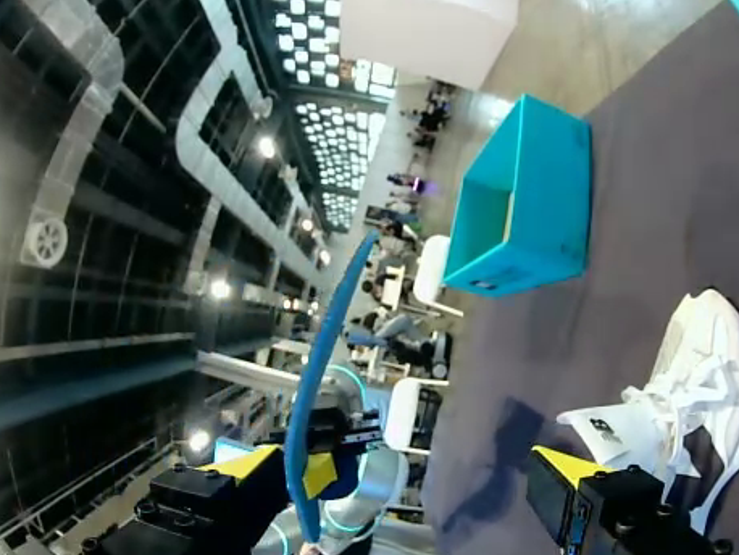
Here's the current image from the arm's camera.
**Question:** Is the separation between the surface at (542, 373) and the camera under 0.2 m? (yes/no)
**Answer:** no

**Question:** i need the depth for the surface at (184, 99)
No need to be exact.
**Answer:** 4.1 m

**Question:** Which lies at a shorter distance from the camera: the shoe at (676, 400) or the surface at (576, 91)?
**Answer:** the shoe at (676, 400)

